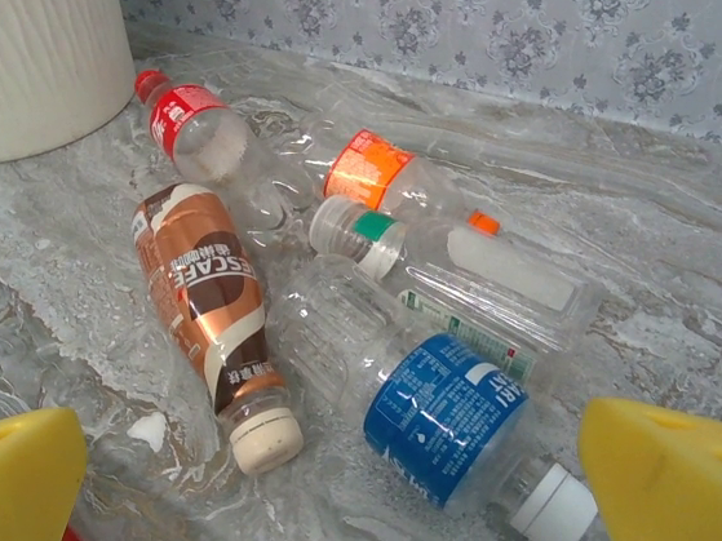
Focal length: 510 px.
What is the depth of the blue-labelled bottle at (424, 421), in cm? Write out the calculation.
Physical size ≈ 5.8 cm
Edges: (388, 460), (482, 360)
Size in the image = sqrt((482 - 388)^2 + (460 - 360)^2) = 137 px
Distance = focal length * physical size / size in the image = 510 * 5.8 / 137 = 21.6 cm
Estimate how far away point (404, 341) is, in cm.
22.4
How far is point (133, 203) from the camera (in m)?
0.39
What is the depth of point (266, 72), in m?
0.54
